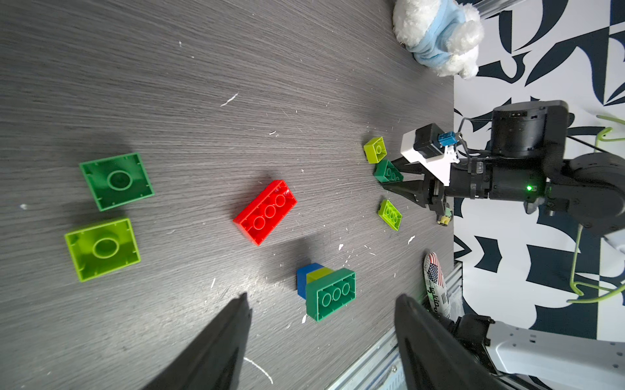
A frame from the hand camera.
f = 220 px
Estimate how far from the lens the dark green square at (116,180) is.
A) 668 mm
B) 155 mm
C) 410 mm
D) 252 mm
B)
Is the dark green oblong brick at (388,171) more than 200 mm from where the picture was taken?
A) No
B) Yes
B)
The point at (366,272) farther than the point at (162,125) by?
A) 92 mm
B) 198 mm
B)
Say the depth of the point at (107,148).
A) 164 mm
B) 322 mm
A)
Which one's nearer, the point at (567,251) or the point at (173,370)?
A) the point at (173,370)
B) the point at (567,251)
A)
